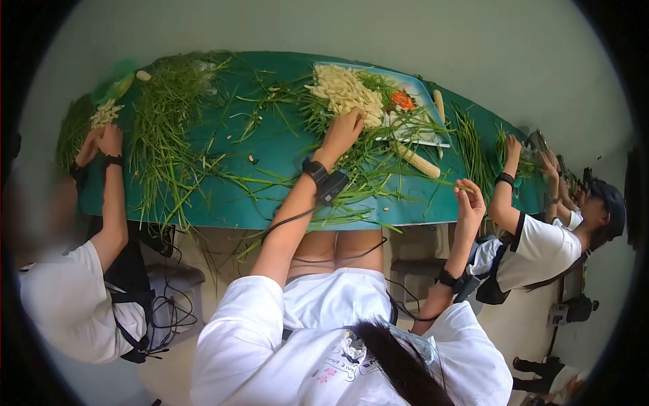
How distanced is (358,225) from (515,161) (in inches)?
22.32

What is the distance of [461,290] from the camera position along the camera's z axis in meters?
0.32

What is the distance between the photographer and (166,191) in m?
0.38

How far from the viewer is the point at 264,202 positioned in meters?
0.42

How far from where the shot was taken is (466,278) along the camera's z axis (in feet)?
1.07

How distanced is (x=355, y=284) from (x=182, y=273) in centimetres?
77.3

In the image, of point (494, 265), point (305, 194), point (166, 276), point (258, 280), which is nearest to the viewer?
point (258, 280)

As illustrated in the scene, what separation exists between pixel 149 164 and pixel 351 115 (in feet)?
1.69

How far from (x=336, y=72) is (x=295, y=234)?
1.579 ft

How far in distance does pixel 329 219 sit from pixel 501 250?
68.9 cm

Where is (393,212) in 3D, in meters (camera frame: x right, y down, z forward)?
(0.166, 0.035, 0.491)

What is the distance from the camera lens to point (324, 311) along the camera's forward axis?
42.1 cm

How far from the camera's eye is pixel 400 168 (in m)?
0.50

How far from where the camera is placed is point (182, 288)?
0.69m

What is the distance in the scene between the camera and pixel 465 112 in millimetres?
699

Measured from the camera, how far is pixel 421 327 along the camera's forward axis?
36.1 cm

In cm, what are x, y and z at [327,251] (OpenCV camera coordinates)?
(0.5, 15.6, 59.2)

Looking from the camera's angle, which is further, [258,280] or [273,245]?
[273,245]

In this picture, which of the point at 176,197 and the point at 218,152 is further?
the point at 218,152

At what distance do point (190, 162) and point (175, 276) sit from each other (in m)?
0.59

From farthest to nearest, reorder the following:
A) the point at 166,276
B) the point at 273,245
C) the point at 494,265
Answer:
1. the point at 166,276
2. the point at 494,265
3. the point at 273,245

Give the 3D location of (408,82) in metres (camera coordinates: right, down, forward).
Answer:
(0.319, -0.449, 0.666)
